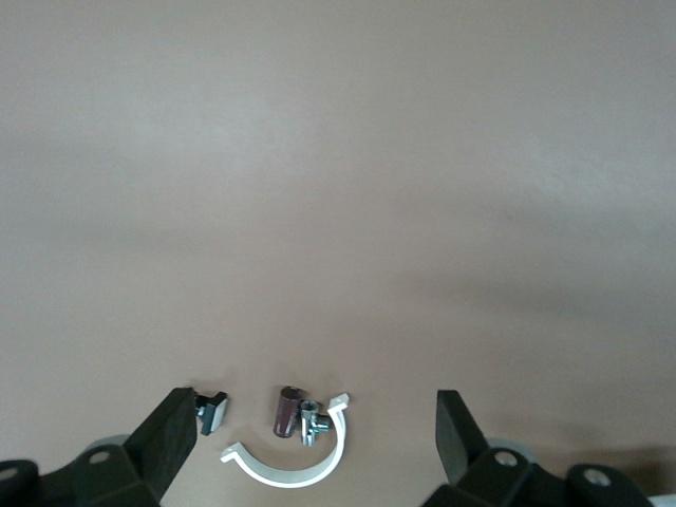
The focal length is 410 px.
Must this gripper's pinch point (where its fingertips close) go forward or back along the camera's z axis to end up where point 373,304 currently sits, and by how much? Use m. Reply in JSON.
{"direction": "forward", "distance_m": 0.352}

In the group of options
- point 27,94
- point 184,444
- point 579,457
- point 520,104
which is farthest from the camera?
point 579,457

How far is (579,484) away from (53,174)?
606 millimetres

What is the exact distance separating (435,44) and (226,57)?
23.5 cm

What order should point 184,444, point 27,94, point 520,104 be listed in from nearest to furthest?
point 184,444 < point 520,104 < point 27,94

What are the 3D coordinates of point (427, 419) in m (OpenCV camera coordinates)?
(0.116, 0.217, 0.548)

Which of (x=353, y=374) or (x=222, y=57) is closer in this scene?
(x=222, y=57)

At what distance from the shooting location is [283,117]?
47.3 centimetres

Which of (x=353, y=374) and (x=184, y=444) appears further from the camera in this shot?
(x=353, y=374)

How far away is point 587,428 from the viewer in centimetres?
53.8

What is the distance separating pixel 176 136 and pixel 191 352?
27.9 centimetres

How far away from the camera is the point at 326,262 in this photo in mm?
508

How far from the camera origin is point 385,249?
50.0cm

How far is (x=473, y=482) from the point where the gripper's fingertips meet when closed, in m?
0.082

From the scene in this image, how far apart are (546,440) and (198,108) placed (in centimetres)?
61.6

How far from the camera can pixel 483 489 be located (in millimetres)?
90

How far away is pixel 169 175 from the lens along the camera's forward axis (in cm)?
49.7

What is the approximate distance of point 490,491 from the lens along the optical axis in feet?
0.295

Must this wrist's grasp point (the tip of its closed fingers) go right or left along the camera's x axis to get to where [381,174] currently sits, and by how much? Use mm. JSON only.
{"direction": "right", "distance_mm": 58}

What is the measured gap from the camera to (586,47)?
436 millimetres

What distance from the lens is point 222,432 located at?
1.890 feet

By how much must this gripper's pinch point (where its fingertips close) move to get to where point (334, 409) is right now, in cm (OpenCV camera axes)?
(0.1, 13.5, 37.0)

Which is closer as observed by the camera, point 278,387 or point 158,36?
point 158,36

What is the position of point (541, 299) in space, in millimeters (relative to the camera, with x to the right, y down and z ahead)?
(245, 51, 500)

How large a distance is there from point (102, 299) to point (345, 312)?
0.324 m

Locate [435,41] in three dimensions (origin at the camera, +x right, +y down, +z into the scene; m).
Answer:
(0.103, -0.237, 0.445)

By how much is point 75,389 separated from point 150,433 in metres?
0.576
